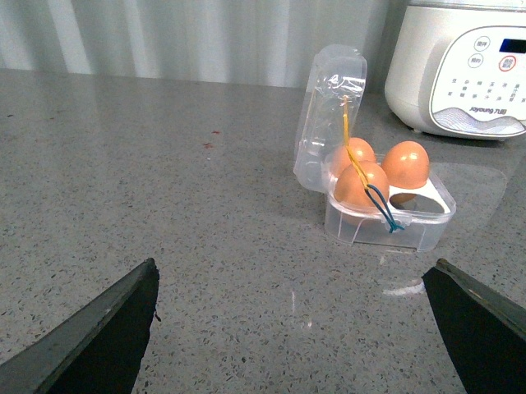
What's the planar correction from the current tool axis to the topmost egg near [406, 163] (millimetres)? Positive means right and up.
(+119, -46)

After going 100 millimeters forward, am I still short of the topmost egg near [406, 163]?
yes

